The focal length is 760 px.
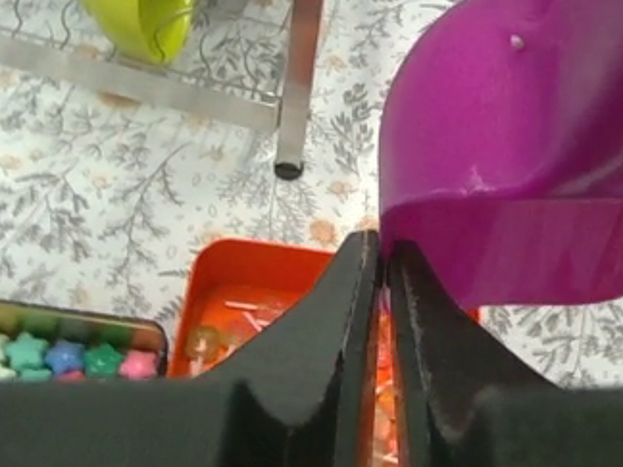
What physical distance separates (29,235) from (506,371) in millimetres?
509

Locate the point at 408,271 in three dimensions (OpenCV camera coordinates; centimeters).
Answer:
(1.6, 0.6, 12.0)

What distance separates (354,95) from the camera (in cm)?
65.7

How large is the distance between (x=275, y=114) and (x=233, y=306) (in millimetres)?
138

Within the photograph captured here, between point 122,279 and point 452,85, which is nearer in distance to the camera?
point 452,85

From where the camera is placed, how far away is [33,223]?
54.9 cm

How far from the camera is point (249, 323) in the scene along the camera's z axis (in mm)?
515

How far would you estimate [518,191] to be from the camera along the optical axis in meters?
0.11

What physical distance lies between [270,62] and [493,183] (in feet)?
1.91

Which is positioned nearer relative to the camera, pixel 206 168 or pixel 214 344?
pixel 214 344

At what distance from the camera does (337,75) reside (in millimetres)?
667

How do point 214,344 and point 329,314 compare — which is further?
point 214,344

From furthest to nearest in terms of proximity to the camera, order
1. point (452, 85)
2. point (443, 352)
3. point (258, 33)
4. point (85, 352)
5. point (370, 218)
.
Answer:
point (258, 33)
point (370, 218)
point (85, 352)
point (452, 85)
point (443, 352)

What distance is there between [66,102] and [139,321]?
0.24 metres

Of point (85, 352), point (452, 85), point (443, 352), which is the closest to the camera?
point (443, 352)

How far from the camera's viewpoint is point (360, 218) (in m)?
0.58

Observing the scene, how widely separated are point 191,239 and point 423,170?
0.45 metres

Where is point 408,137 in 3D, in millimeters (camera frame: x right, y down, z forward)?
(16, -16, 121)

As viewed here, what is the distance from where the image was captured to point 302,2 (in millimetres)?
465

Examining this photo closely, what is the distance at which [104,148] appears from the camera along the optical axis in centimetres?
59.5

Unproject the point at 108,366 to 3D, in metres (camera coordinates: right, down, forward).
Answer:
(-0.120, 0.078, 0.475)

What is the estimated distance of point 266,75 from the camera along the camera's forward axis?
658 millimetres
